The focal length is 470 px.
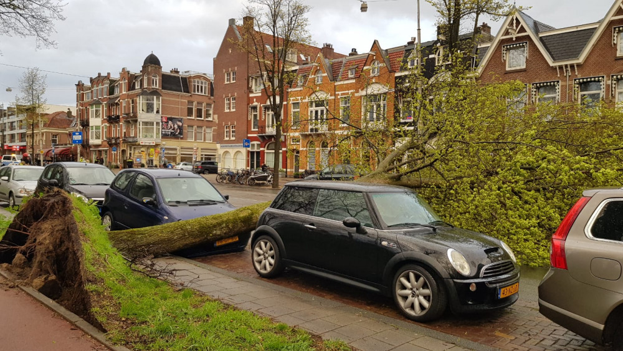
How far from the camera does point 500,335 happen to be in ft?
16.4

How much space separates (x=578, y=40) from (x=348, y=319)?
102 feet

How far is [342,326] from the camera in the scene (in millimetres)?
4996

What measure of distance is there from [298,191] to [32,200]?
13.1 ft

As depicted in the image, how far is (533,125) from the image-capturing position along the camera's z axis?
9227 millimetres

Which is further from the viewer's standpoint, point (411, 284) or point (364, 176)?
point (364, 176)

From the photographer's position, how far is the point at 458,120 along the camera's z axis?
9414mm

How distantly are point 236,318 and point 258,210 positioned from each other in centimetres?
445

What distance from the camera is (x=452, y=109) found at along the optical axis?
1009 centimetres

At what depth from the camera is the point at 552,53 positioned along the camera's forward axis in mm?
30422

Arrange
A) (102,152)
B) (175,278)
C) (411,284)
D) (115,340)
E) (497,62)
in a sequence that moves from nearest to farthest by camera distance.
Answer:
(115,340) < (411,284) < (175,278) < (497,62) < (102,152)

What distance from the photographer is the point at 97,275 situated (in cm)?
542

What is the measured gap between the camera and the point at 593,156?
8.09m

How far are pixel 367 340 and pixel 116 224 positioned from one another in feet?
24.2

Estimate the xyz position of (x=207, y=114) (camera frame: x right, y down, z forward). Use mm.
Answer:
(-15740, -9264, 71688)

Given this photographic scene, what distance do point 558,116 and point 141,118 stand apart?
64002mm

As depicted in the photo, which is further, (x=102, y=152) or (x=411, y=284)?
(x=102, y=152)

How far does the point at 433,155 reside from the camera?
9531 mm

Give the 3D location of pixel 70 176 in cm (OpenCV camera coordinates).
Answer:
(-694, 2, 1359)

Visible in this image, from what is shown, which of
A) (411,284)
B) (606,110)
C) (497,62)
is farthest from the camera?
(497,62)

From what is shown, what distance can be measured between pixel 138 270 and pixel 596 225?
529 centimetres

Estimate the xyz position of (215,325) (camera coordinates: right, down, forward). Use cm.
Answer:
(-95, 147, 464)

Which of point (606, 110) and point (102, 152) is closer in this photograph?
point (606, 110)
